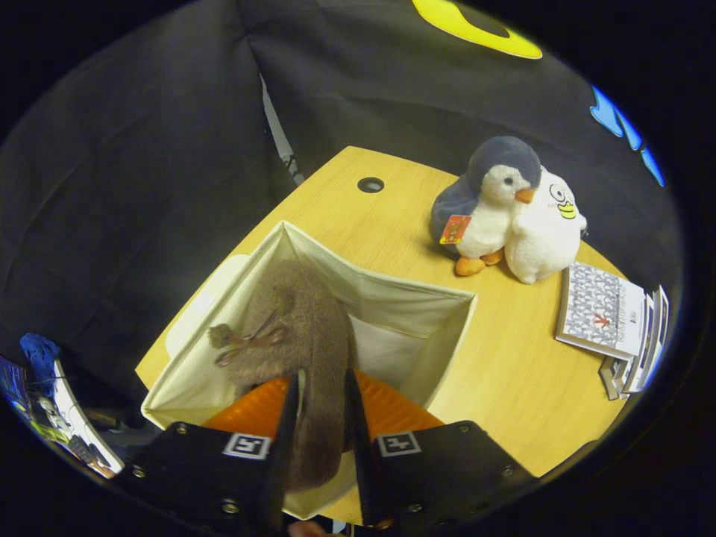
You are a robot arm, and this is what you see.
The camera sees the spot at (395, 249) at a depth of 400 mm.
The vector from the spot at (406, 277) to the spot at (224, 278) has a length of 306 mm.
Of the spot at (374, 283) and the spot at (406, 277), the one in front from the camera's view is the spot at (374, 283).
